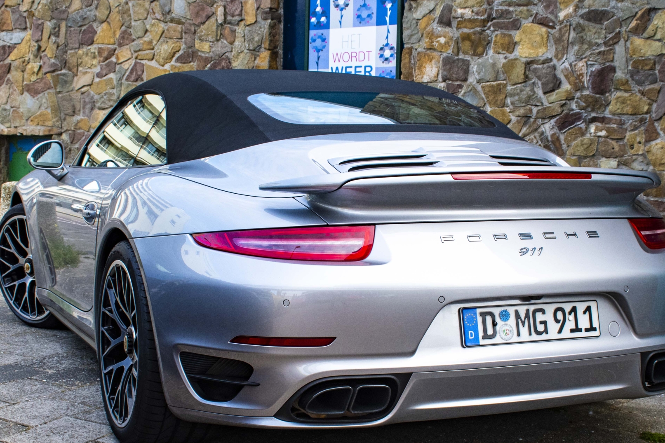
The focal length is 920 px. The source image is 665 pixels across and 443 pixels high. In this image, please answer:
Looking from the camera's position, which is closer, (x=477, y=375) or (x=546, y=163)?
(x=477, y=375)

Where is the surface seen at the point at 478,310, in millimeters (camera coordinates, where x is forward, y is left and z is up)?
(2784, -444, -269)

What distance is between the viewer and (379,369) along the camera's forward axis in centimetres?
269

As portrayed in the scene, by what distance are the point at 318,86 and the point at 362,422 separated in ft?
5.59

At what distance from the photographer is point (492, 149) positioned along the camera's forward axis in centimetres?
336

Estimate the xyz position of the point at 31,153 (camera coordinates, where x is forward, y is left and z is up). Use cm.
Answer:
(462, 148, 33)

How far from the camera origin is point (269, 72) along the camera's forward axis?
13.8 feet

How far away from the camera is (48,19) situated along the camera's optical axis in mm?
10503

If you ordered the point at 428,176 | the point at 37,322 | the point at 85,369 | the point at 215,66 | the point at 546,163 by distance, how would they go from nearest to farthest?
the point at 428,176 < the point at 546,163 < the point at 85,369 < the point at 37,322 < the point at 215,66

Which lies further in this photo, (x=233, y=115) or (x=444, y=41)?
(x=444, y=41)

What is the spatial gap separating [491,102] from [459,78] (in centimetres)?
38

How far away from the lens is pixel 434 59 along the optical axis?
26.2 ft

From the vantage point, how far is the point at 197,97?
12.5 feet

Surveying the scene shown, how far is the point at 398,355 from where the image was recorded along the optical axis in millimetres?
2703

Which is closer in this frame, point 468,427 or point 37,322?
point 468,427

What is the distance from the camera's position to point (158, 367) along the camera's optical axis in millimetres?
3057

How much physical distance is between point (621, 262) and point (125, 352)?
179 cm

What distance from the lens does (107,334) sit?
353 centimetres

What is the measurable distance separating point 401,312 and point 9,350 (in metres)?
3.14

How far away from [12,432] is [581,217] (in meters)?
2.31

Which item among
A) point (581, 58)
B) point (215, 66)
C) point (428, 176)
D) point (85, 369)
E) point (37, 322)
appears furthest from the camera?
point (215, 66)

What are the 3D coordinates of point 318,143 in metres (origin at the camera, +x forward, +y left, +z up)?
(3.21, 0.05, 0.27)

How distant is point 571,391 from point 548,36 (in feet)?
16.5
